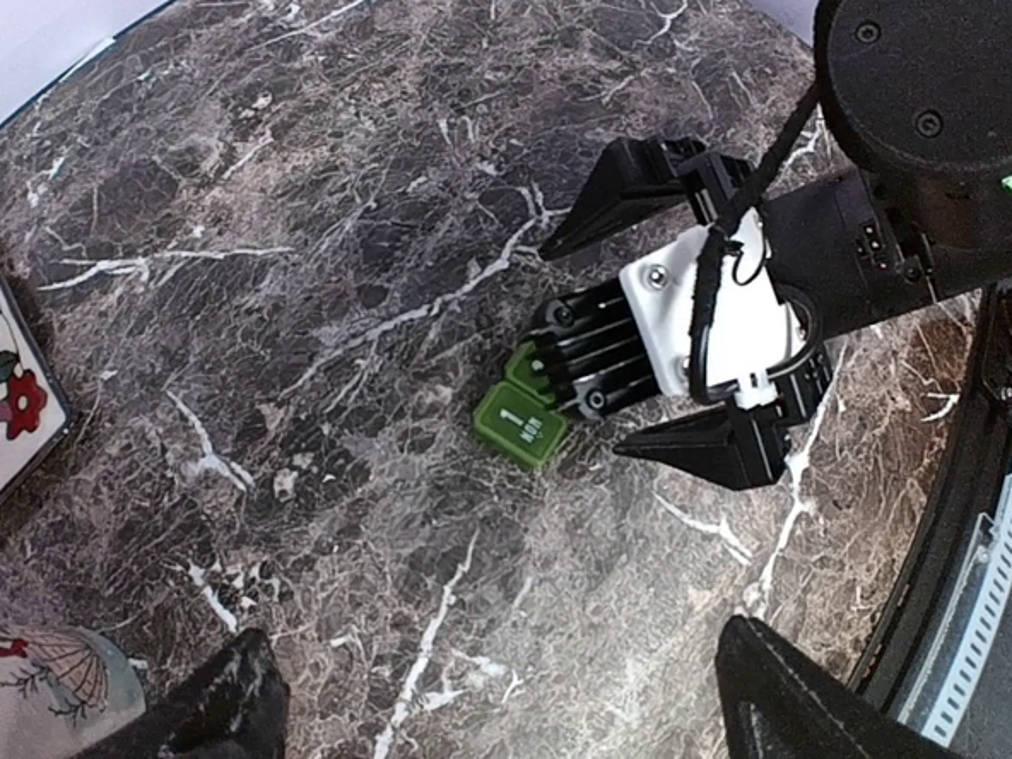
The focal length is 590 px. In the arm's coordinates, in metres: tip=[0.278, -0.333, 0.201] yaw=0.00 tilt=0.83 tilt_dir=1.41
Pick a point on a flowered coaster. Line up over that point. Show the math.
Flowered coaster: pixel (14, 412)
Going straight down, the gripper lands at: (438, 612)
Gap right in the image ≈ -0.244 m
Gap up in the image ≈ 0.082 m
Image right, in the arm's axes = (cos(yaw), sin(yaw)) = (cos(0.00), sin(0.00)) = (1.000, 0.000)
Image up, in the arm's axes = (-sin(yaw), cos(yaw)) = (0.000, 1.000)
Move = gap right · image right + gap up · image up = -0.244 · (1.000, 0.000) + 0.082 · (0.000, 1.000) = (-0.244, 0.082) m
Target = tip + move = (0.278, -0.333) + (-0.244, 0.082) = (0.034, -0.251) m
Distance to move = √((-0.244)² + 0.082²) = 0.257 m
Lined up already (within 0.02 m)? 0.257 ≥ 0.02, so no
